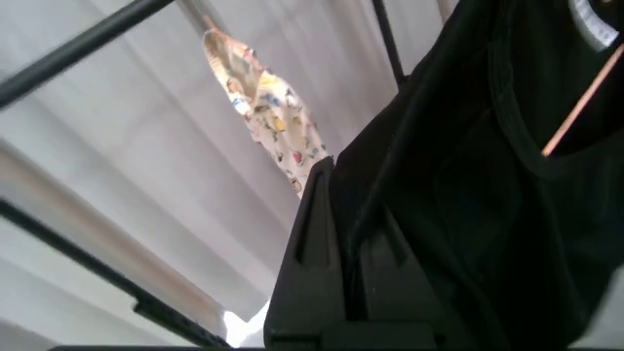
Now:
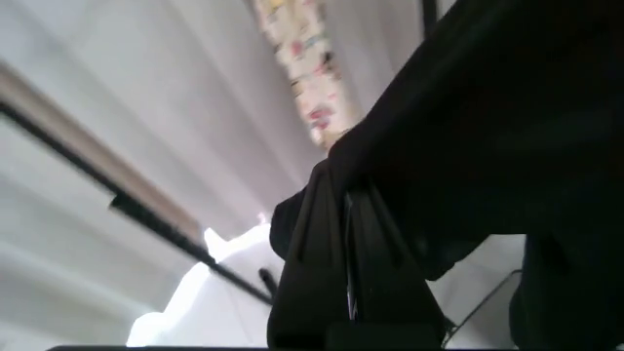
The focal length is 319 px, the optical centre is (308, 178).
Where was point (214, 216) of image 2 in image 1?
[233, 298]
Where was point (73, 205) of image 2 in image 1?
[105, 299]
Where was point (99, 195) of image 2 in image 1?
hidden
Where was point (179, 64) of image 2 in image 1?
[199, 164]
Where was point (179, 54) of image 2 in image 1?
[199, 155]
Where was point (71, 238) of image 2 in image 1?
[102, 331]
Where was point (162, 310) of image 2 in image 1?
out of view
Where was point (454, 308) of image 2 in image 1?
out of view
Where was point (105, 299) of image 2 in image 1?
out of view
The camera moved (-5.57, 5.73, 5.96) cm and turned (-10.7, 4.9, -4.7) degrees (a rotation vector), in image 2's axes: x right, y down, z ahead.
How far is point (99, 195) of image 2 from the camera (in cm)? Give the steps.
In image 1: hidden, so can't triangulate
Estimated depth ≈ 91.9 cm
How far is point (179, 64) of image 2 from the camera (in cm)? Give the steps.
In image 1: (199, 164)
Lens distortion: small
With the camera's turn undone = (199, 164) rotated by (10.7, -4.9, 4.7) degrees = (168, 91)
Parallax in y = 91 − 64 = 27 px
Pixels from centre = 91 − 178 = -87 px
Depth = (focal length × move down − pixels from centre × move ahead) / parallax = (319 × 5.73 − (-87) × 5.96) / 27 = (1827.87 − (-518.52)) / 27 = 2346.39 / 27 = 86.9 cm
